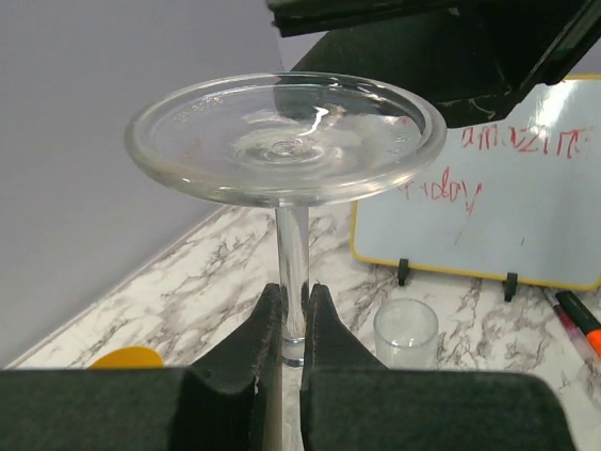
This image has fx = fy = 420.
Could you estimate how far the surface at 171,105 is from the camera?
10.3cm

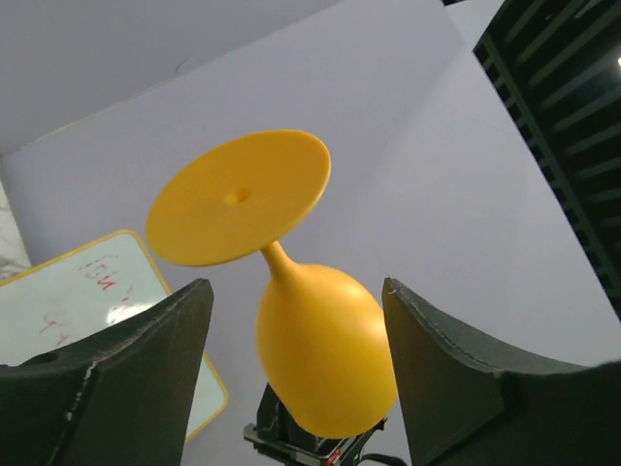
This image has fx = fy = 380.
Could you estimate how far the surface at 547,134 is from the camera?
223.9cm

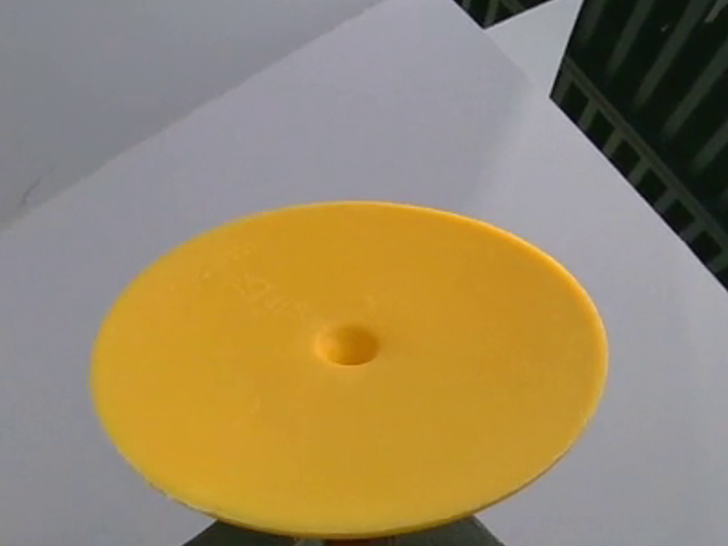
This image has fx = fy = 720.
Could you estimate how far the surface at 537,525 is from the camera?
66.0cm

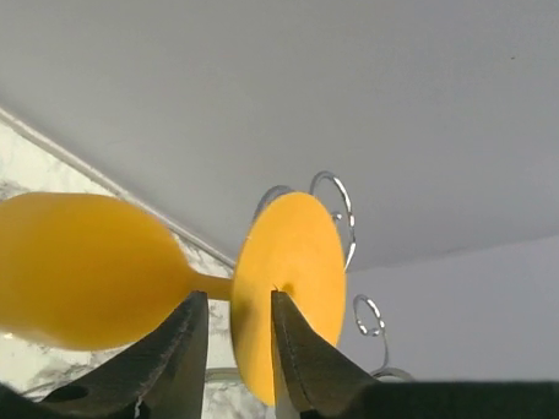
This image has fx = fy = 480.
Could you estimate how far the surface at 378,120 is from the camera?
56.6cm

